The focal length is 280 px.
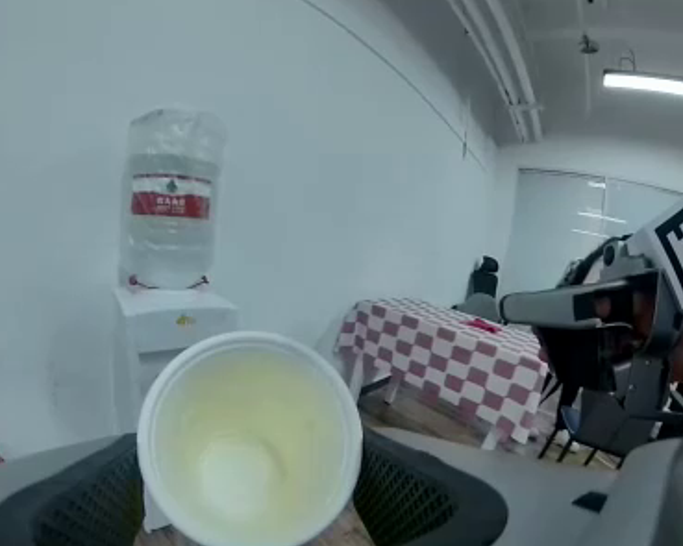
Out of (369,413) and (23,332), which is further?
(369,413)

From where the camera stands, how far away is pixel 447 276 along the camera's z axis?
105.01 inches

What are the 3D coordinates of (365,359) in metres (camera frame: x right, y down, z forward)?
(0.136, 0.445, 1.447)

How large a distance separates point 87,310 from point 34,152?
1.528ft

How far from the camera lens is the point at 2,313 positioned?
0.368 m

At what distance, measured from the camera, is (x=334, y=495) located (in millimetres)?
66

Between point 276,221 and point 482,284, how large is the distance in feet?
10.269

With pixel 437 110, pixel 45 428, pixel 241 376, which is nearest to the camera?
pixel 241 376

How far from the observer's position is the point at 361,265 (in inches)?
61.14

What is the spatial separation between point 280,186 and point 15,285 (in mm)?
945

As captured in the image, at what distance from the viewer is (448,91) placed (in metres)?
2.222

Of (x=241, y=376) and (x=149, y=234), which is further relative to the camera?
(x=149, y=234)

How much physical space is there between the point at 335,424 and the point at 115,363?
2.735ft

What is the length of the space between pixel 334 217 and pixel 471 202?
2111 millimetres

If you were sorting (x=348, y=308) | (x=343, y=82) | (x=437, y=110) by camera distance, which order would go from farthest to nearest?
(x=437, y=110) → (x=348, y=308) → (x=343, y=82)

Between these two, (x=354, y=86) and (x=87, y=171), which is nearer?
(x=87, y=171)

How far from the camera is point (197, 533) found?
45 mm

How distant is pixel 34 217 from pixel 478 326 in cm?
174.7

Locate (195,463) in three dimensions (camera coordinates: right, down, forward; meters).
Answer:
(-0.042, 0.060, 0.067)

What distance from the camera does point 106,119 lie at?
53.4cm

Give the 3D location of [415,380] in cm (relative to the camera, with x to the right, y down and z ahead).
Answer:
(35.4, 47.8, 126.9)

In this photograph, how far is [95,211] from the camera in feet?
1.820

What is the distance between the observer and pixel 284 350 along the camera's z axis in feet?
0.284
